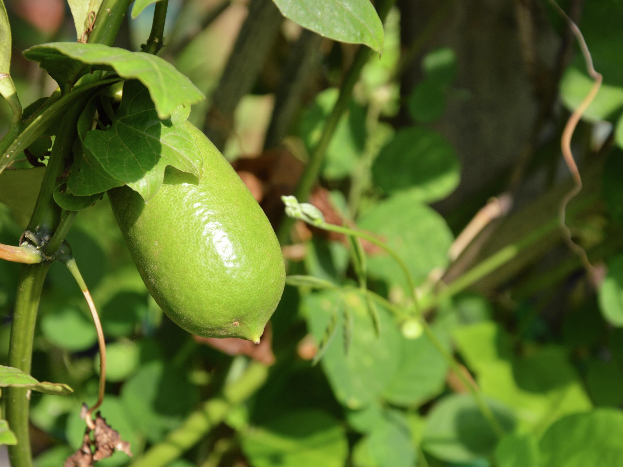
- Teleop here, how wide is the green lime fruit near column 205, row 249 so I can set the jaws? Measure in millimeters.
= 42
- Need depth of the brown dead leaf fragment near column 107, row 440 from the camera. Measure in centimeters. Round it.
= 24
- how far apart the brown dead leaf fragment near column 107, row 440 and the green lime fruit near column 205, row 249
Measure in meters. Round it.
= 0.08
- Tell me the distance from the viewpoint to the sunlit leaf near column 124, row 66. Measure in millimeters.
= 178
